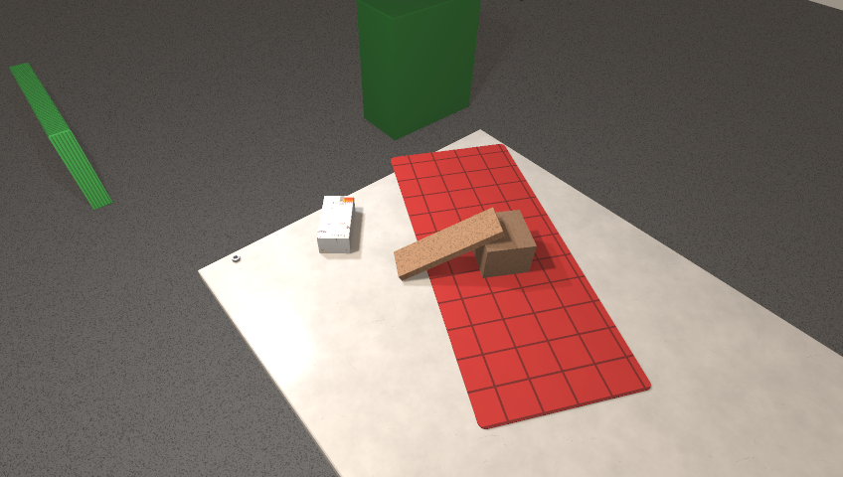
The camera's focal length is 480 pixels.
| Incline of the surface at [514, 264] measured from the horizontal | 90° |
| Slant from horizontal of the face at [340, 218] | 0° |
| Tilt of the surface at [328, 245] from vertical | 0° |
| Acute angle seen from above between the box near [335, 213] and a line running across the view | 89° |
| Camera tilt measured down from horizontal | 46° |
